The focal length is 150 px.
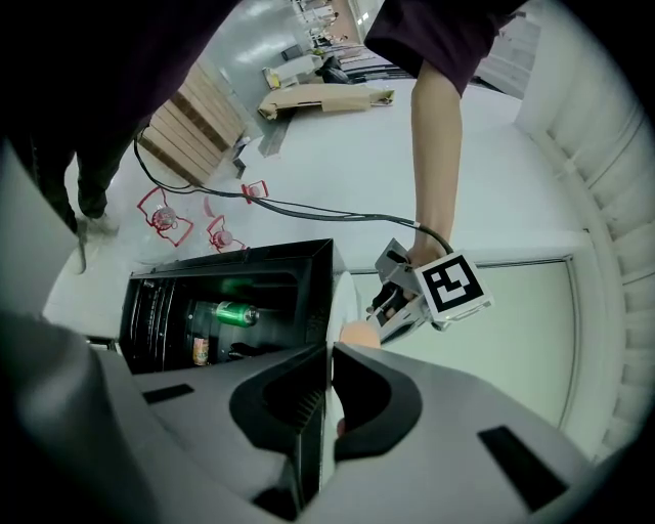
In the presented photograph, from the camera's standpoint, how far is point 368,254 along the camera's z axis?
25.90 inches

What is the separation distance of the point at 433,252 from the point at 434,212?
2.16 inches

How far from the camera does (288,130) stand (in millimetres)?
975

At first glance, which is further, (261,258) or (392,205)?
(392,205)

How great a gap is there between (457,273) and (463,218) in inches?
26.60

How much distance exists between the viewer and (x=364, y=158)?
0.791 metres

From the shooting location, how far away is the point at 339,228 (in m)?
0.704

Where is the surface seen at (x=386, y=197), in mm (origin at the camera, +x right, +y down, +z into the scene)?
(285, -315, 706)

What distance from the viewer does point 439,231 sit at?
18.6cm

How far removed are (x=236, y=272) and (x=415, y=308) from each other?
0.238m

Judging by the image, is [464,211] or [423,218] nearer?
[423,218]

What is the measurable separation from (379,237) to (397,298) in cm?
50.3

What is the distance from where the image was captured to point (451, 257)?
0.479 ft

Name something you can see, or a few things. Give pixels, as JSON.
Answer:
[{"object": "green can", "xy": [227, 313]}]

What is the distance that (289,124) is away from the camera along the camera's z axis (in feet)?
3.302

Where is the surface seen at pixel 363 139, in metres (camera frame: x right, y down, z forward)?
(0.227, -0.784, 0.838)

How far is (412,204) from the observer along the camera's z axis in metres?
0.669

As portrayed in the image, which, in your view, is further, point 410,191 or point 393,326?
point 410,191
